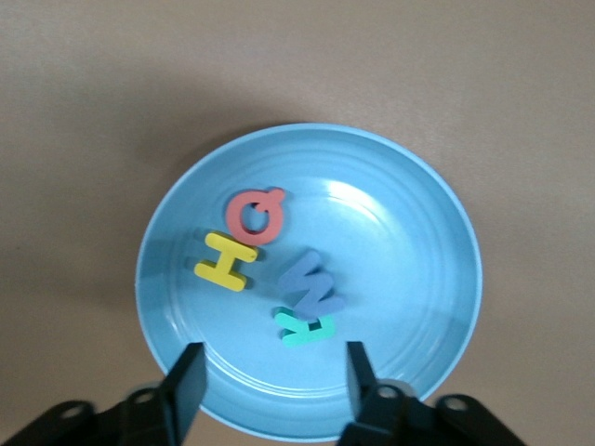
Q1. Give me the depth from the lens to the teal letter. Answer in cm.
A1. 22.4 centimetres

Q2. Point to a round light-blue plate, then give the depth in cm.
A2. <418, 214>, 21.1 centimetres

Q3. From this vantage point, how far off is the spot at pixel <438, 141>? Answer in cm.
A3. 20.9 centimetres

